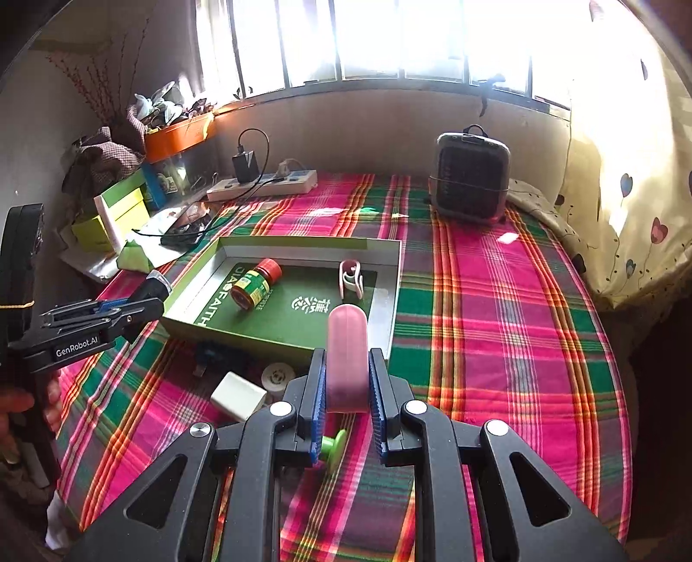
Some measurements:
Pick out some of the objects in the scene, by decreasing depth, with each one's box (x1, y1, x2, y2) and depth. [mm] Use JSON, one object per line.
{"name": "black power adapter", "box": [232, 144, 260, 184], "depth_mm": 498}
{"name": "white power strip", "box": [206, 170, 317, 201], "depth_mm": 480}
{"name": "orange planter", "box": [144, 112, 215, 163], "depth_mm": 477}
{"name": "green plastic object", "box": [116, 241, 155, 274], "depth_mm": 333}
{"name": "black portable speaker", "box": [429, 125, 510, 224], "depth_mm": 326}
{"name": "pink white looped object", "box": [339, 260, 363, 300], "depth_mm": 272}
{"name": "green cardboard box", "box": [161, 236, 401, 370], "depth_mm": 252}
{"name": "white round spool", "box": [261, 363, 295, 400], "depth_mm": 192}
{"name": "green plastic object", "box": [319, 429, 348, 474], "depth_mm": 140}

